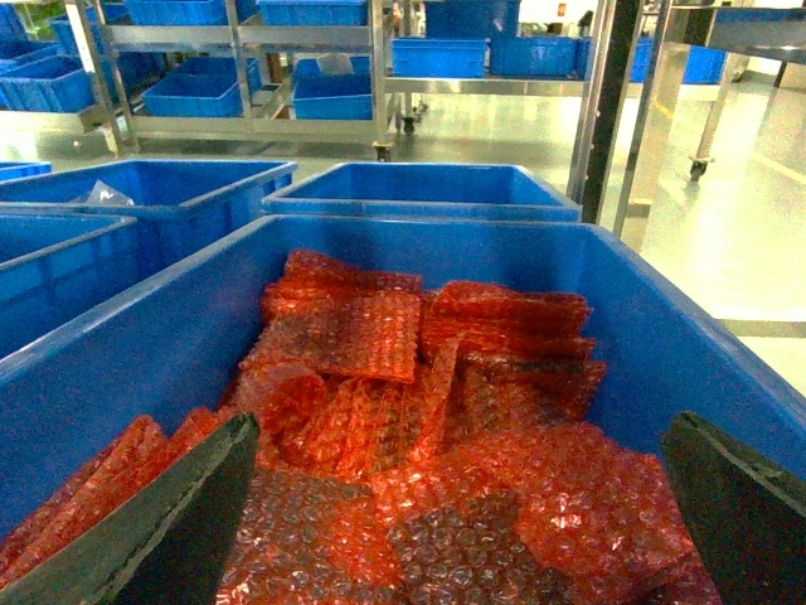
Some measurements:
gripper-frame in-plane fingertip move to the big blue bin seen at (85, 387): 181 millimetres to the left and 95 millimetres down
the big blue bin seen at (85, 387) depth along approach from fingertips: 128 millimetres
